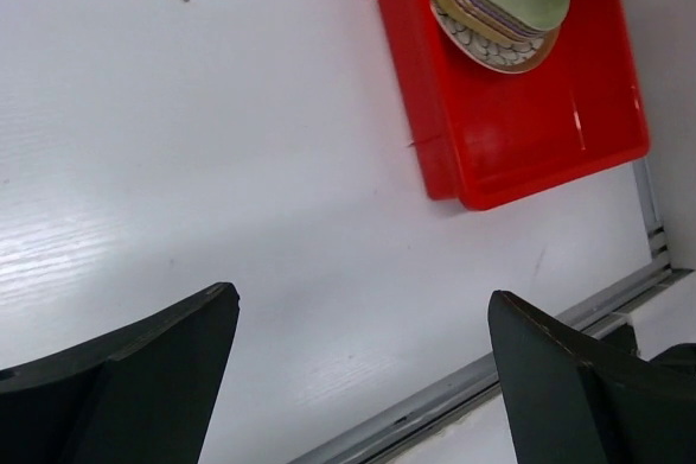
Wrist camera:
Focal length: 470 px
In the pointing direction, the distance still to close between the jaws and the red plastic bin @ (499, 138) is 33 cm.
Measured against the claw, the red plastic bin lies right.
